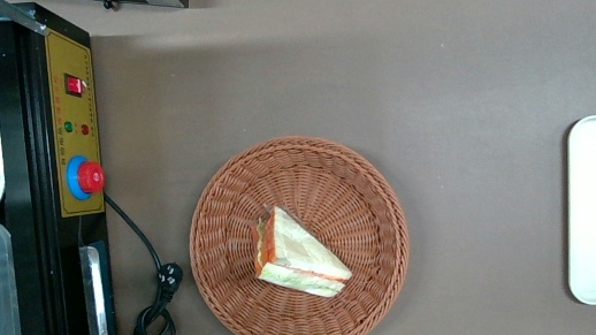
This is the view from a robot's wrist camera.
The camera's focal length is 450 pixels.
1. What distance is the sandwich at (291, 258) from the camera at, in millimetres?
It's 530 mm away.
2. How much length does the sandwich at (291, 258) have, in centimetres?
Probably 13.6 cm.
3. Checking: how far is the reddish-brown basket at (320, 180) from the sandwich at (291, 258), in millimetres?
The distance is about 140 mm.
